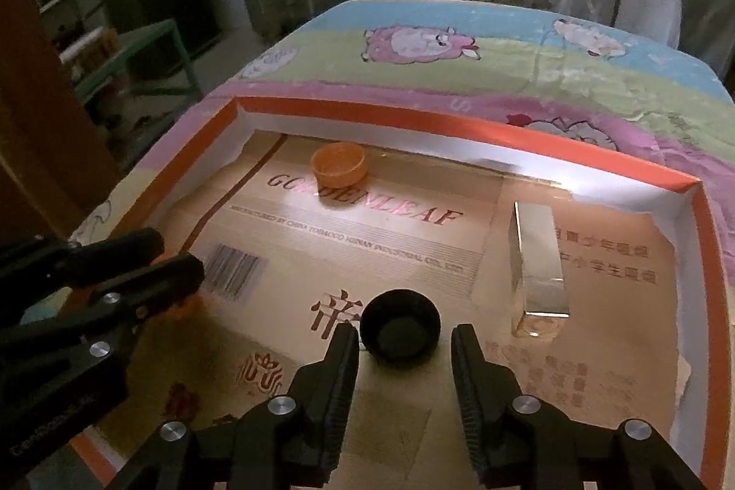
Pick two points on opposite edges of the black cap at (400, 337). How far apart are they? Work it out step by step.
Real size: about 2.9 cm
Edges: (400, 289), (400, 365)
Size in the image = 365 - 289 = 76 px
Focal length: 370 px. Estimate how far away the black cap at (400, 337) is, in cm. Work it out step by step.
Depth = focal length * real size / size in the image = 370 * 2.9 / 76 = 14.1 cm
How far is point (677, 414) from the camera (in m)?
0.112
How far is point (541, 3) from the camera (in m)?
1.450
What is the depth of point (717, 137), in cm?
23.1
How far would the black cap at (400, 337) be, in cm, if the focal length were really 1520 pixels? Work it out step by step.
Depth = focal length * real size / size in the image = 1520 * 2.9 / 76 = 58.0 cm
